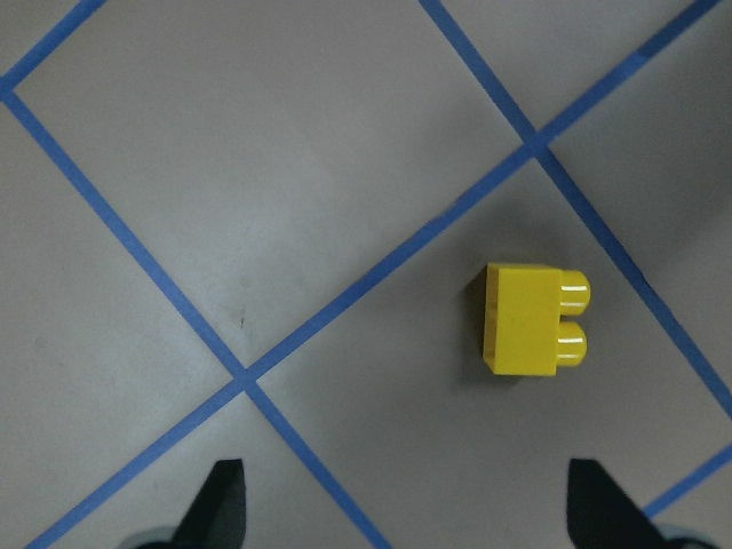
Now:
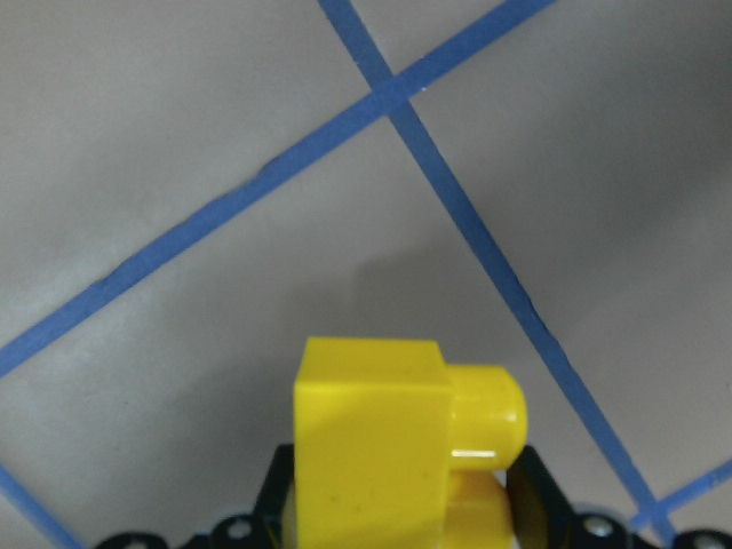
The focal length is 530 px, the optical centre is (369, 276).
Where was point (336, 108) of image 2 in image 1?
[502, 156]
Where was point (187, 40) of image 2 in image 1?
[408, 125]
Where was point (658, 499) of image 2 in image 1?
out of view
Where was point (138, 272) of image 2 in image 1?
[379, 274]
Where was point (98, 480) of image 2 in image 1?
[350, 424]
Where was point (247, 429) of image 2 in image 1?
[451, 378]
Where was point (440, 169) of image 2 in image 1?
[572, 188]
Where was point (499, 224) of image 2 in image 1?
[615, 220]
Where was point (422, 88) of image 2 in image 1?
[555, 137]
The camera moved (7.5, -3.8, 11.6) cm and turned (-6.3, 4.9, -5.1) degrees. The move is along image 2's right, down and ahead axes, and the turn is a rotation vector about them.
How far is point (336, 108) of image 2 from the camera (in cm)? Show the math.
Match in image 1: (502, 156)
Lens distortion: small
Corrected for the turn = (502, 156) rotated by (6.3, -4.9, 5.1) degrees = (471, 106)
Parallax in x = 471 - 336 = 135 px
Pixels from centre = 471 - 369 = 102 px
Depth = (focal length × move right - pixels from centre × move ahead) / parallax = (530 × 7.5 - 102 × 11.6) / 135 = (3975 - 1183.2) / 135 = 2791.8 / 135 = 20.7 cm
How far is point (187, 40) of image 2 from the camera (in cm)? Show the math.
Match in image 1: (408, 125)
Lens distortion: small
Corrected for the turn = (408, 125) rotated by (6.3, -4.9, 5.1) degrees = (380, 63)
Parallax in x = 380 - 187 = 193 px
Pixels from centre = 380 - 369 = 11 px
Depth = (focal length × move right - pixels from centre × move ahead) / parallax = (530 × 7.5 - 11 × 11.6) / 193 = (3975 - 127.6) / 193 = 3847.4 / 193 = 19.9 cm
